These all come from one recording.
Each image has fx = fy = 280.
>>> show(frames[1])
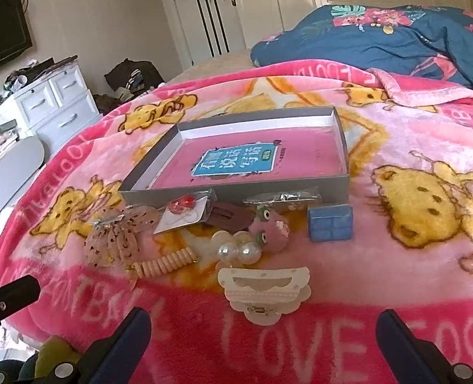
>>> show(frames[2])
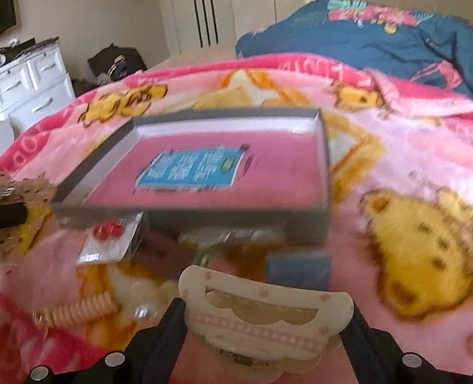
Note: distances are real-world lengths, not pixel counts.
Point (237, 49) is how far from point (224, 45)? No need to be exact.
I get 58 cm.
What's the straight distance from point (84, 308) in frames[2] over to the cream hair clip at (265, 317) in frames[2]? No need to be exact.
About 16 cm apart.
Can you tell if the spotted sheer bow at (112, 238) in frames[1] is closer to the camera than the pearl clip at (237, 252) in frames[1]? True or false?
false
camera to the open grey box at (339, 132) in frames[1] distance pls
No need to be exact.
Close to 40 cm.
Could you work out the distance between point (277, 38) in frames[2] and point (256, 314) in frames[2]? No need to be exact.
Looks like 74 cm.
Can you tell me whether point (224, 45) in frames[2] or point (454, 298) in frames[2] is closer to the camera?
Closer: point (454, 298) in frames[2]
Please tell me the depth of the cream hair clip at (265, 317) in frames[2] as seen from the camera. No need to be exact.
Roughly 10 cm from the viewpoint.
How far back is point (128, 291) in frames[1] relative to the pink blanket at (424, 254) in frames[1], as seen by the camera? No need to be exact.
Roughly 5 cm.
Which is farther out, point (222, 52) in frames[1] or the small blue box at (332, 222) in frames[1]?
Point (222, 52) in frames[1] lies farther out.
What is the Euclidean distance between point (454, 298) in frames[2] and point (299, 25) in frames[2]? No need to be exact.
About 71 cm apart.
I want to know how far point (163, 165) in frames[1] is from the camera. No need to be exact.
It's 48 cm away.
